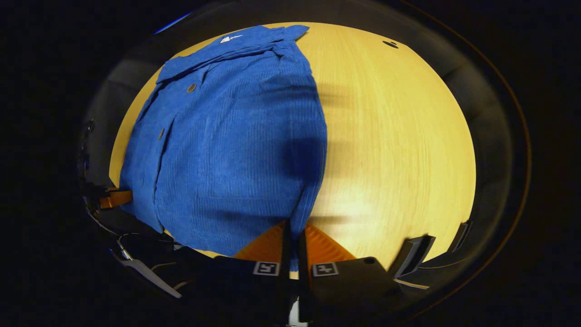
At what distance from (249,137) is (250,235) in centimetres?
11.7

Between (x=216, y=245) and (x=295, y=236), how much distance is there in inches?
3.84

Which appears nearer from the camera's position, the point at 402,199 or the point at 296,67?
the point at 402,199

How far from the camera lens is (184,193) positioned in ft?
0.483

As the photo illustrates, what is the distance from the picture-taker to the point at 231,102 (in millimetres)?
160

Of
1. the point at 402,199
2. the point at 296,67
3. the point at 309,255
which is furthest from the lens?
the point at 296,67

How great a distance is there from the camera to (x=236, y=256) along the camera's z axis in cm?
7.5

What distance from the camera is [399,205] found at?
0.126m

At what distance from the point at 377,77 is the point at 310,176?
219 mm

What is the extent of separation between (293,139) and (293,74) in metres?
0.109

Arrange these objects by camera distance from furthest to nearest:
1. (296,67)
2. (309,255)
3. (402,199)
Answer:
(296,67), (402,199), (309,255)

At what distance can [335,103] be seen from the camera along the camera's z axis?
0.521 ft

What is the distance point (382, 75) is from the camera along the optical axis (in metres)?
0.165

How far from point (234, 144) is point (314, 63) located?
7.71 inches

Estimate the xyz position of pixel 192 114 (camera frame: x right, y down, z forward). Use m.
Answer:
(-0.145, -0.088, 0.165)

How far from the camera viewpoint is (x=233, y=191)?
5.55 inches

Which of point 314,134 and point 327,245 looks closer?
point 327,245

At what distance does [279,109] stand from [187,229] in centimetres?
20.8

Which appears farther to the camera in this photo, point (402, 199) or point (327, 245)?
point (402, 199)

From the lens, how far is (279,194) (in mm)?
137

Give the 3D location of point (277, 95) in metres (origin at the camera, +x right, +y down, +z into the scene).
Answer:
(-0.016, -0.098, 0.155)

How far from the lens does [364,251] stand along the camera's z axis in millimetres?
121

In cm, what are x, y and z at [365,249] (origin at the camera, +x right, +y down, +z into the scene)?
(8.2, 10.3, 12.2)
